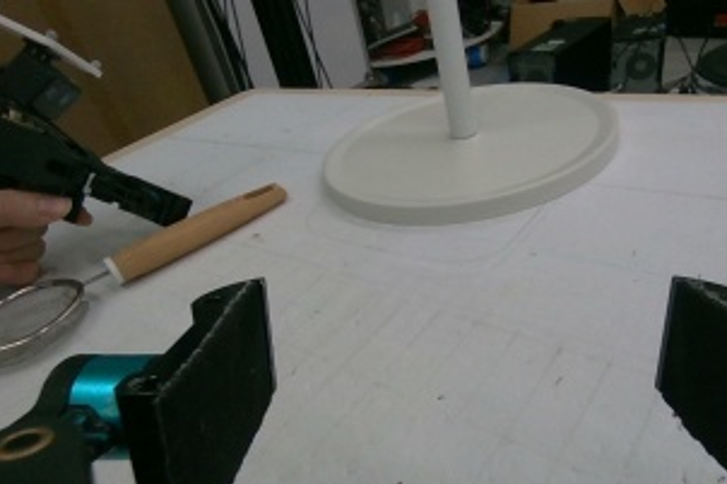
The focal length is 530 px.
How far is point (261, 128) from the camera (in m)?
0.53
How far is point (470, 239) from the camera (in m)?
0.28
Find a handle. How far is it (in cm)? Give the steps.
Pixel: (210, 222)
Opposite edges: (112, 273), (282, 188)
Size in the image = sqrt((282 - 112)^2 + (273 - 188)^2) = 190 px
Actual size ≈ 12.2 cm
Distance from the camera = focal length * actual size / size in the image = 530 * 12.2 / 190 = 34.0 cm
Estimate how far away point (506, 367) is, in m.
0.20
